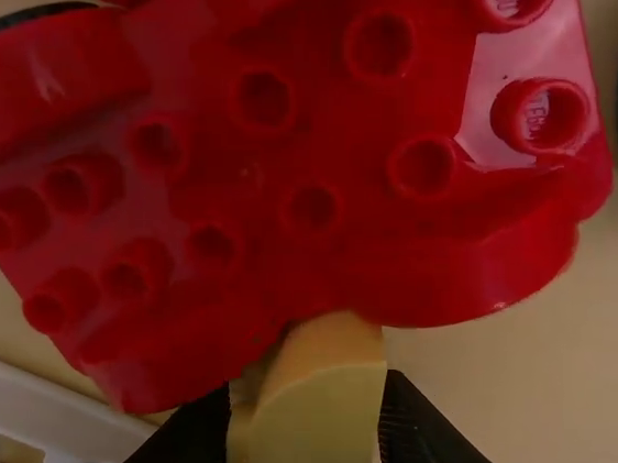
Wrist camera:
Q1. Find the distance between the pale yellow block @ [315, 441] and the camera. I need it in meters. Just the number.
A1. 0.068

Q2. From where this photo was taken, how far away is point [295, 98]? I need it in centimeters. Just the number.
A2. 6.1

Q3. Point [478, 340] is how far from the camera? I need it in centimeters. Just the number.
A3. 9.6

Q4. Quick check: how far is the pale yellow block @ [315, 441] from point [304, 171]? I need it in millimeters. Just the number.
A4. 43

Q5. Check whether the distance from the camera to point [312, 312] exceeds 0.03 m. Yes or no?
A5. yes

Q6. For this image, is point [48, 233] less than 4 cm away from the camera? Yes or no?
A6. no

